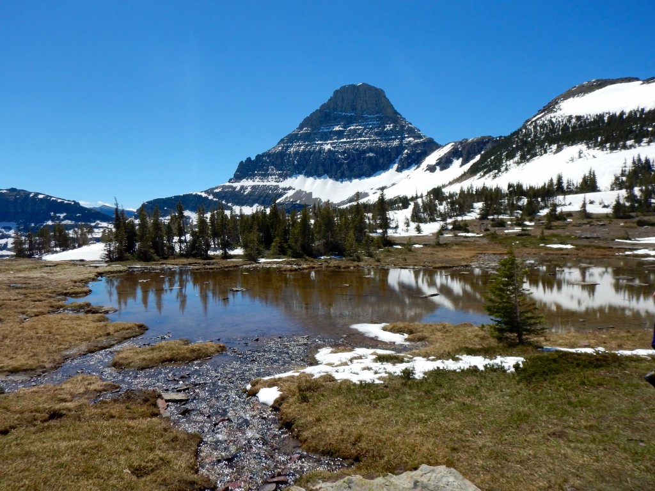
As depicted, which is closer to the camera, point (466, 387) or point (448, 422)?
point (448, 422)

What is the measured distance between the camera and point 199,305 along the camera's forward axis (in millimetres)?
43656

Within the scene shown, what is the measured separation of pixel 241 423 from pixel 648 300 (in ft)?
146

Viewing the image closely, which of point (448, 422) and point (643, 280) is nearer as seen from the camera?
point (448, 422)

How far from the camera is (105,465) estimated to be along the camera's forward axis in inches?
419

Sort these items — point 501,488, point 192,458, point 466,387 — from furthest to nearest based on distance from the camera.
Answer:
point 466,387, point 192,458, point 501,488

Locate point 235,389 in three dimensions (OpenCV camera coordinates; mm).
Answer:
(-5180, 8104, 19484)

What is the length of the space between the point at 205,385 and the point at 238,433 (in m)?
6.30

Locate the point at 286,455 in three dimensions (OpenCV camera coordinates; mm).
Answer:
(-1528, 7907, 12992)

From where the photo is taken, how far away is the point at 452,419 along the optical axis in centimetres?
1298

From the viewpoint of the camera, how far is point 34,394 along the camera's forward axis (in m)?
17.3

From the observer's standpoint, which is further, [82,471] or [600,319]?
[600,319]

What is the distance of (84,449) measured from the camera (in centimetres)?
1145

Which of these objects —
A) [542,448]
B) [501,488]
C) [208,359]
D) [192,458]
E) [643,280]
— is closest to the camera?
[501,488]

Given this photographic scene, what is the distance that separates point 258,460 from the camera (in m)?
12.7

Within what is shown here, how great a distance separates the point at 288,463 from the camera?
12.4m

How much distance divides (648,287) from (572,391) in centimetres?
4392

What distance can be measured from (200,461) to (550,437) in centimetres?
1193

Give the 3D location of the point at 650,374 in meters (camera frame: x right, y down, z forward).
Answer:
(8.50, 3.39, 9.09)

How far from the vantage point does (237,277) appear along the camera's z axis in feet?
221

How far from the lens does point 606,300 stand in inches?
1518

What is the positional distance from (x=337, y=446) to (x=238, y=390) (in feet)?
28.2

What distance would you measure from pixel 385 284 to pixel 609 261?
167 ft
